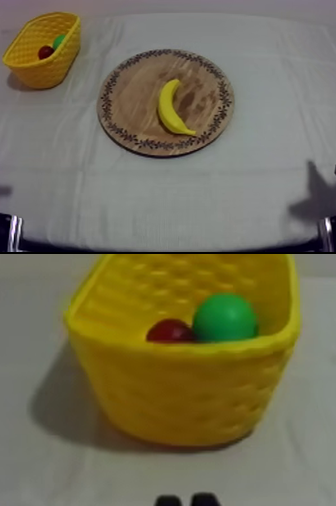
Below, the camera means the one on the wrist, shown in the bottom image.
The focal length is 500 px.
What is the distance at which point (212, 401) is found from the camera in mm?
393

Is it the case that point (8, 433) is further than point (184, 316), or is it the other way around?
point (184, 316)

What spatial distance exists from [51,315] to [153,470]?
1.030 ft

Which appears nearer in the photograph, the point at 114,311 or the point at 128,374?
the point at 128,374

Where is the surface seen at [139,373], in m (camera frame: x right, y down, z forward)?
(-0.021, -0.005, 0.379)

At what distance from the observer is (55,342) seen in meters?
0.59

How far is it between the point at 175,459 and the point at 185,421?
0.130ft

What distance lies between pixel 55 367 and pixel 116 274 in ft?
0.41

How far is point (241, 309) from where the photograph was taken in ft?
1.63

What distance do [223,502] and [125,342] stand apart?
149 mm

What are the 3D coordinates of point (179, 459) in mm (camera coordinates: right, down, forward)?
(10, 69, 430)

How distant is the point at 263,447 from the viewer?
43.5cm

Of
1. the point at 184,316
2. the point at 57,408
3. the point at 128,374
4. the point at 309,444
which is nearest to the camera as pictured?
the point at 128,374

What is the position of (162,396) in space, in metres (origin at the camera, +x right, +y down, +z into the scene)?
(-0.004, 0.013, 0.392)

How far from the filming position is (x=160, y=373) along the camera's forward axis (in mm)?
374

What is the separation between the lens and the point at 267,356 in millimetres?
373

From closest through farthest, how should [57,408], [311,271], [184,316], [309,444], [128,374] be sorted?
[128,374] < [309,444] < [57,408] < [184,316] < [311,271]

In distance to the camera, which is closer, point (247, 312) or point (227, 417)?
point (227, 417)

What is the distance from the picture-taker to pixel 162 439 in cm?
43.3

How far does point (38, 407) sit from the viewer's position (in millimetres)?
496

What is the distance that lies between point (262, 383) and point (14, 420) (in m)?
0.25

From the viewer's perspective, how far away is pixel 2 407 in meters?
0.50

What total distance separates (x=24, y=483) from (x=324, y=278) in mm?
507
